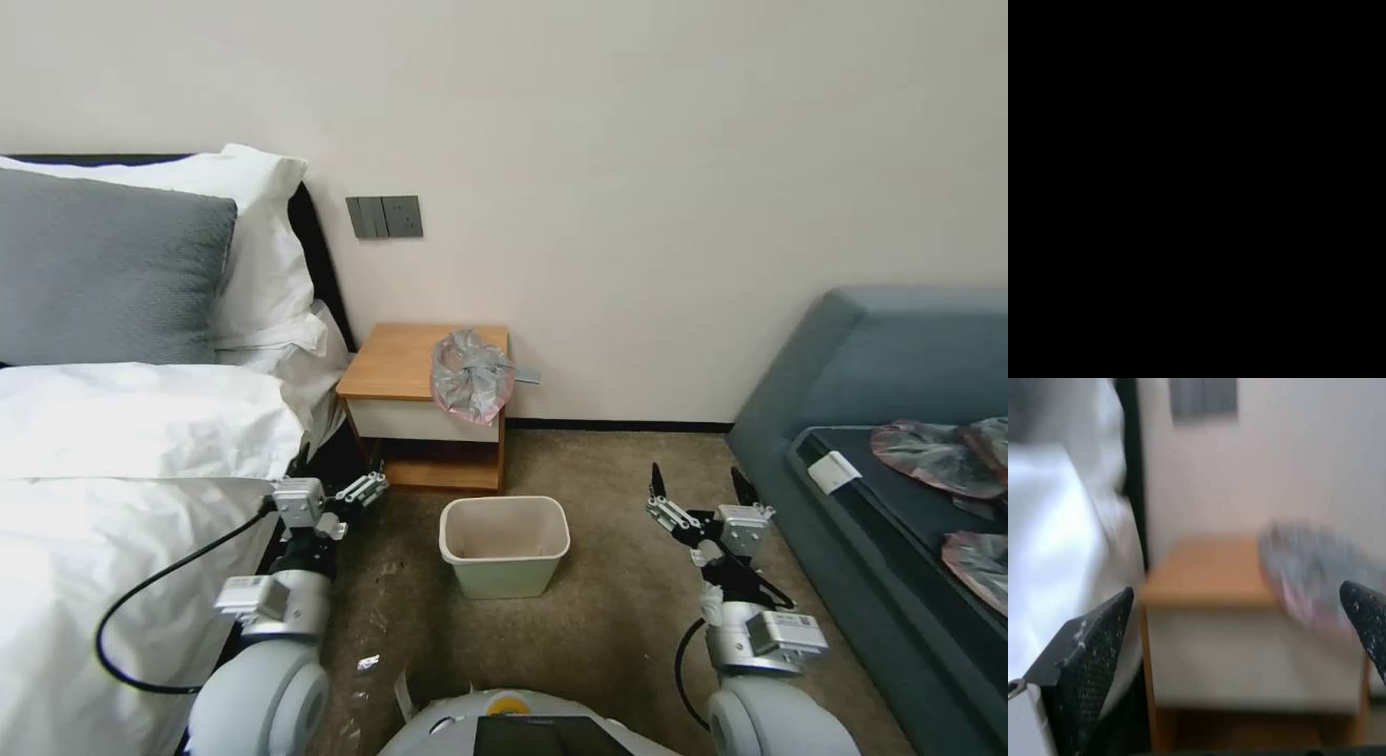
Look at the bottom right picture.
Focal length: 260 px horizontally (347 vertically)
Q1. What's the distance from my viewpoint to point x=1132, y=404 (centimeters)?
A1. 66 cm

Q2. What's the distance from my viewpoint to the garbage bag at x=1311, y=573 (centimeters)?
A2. 37 cm

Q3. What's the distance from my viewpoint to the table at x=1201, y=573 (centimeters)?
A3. 50 cm

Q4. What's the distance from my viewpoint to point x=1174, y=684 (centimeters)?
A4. 48 cm

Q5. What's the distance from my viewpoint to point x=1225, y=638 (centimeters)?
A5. 45 cm

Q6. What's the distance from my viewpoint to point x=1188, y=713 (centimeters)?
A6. 74 cm

